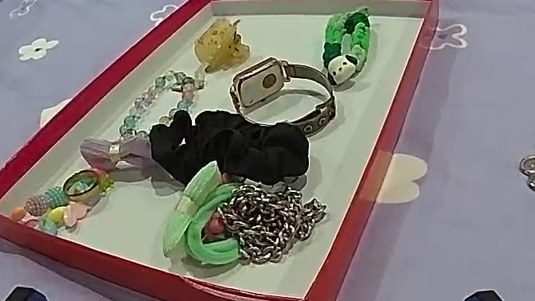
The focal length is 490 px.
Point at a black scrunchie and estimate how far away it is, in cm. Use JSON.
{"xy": [255, 152], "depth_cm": 23.4}
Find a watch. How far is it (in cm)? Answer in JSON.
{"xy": [255, 87], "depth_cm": 30.3}
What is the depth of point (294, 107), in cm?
30.1
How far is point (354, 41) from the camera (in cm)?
32.5
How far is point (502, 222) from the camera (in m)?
0.20
